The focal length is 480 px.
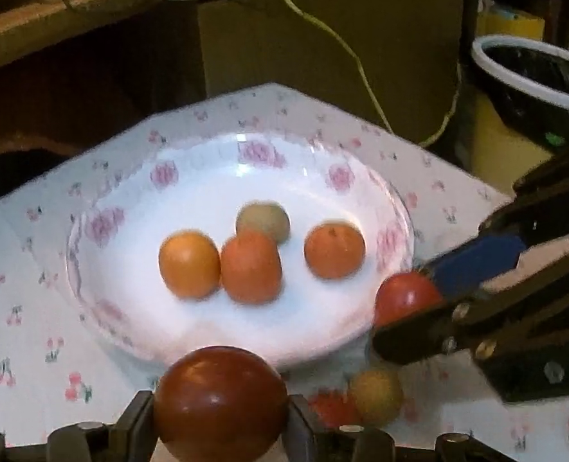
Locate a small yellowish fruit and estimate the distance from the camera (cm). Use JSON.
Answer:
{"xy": [375, 393], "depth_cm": 18.6}

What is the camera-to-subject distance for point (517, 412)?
0.196 metres

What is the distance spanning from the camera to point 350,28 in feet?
1.607

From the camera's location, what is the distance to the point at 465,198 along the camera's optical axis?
1.039 ft

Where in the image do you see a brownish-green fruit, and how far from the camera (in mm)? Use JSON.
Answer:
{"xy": [263, 223], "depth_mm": 258}

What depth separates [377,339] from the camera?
174 millimetres

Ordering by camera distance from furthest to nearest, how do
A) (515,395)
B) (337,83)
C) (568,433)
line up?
(337,83)
(568,433)
(515,395)

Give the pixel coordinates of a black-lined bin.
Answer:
(549, 83)

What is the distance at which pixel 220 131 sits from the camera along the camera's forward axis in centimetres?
37.6

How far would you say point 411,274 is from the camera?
185 millimetres

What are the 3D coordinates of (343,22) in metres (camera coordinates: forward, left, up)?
(0.480, -0.068, 0.224)

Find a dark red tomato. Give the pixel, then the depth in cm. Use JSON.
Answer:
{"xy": [220, 417], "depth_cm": 12.1}

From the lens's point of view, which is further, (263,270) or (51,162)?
(51,162)

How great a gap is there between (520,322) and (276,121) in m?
0.307

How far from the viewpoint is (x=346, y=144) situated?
1.196 feet

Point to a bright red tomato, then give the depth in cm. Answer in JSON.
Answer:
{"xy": [405, 296], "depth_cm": 17.7}

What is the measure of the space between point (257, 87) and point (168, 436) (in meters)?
0.374

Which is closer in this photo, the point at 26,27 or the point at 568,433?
the point at 568,433

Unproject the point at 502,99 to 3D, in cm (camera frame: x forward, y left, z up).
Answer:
(56.9, -28.9, 17.7)

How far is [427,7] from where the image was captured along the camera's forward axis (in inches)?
22.20

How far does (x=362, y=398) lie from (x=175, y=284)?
0.345 feet

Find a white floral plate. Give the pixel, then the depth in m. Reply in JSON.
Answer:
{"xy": [344, 181], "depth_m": 0.290}

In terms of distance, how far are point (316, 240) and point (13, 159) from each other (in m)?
0.297
